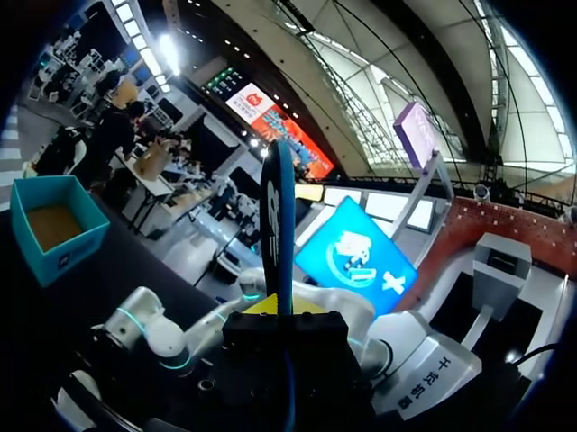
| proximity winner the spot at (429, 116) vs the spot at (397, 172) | The spot at (429, 116) |
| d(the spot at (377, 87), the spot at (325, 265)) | 582 centimeters |
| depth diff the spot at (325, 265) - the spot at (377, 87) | -290 centimeters |
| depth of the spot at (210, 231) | 204 centimeters |
